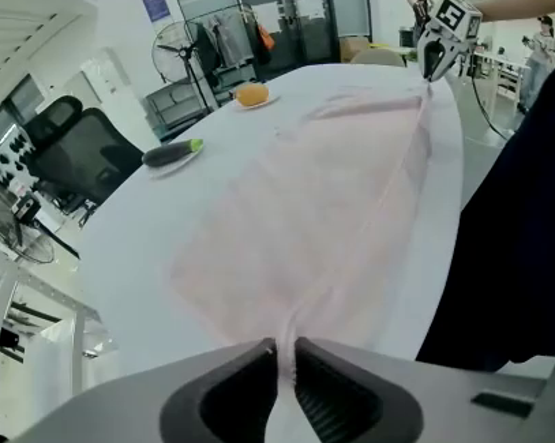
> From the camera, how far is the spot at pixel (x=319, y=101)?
Around 49.0 centimetres.
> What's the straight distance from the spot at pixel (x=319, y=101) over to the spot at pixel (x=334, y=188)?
Best guess: 35.7 centimetres.
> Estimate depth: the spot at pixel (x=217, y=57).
It's roughly 258.7 centimetres from the lens.
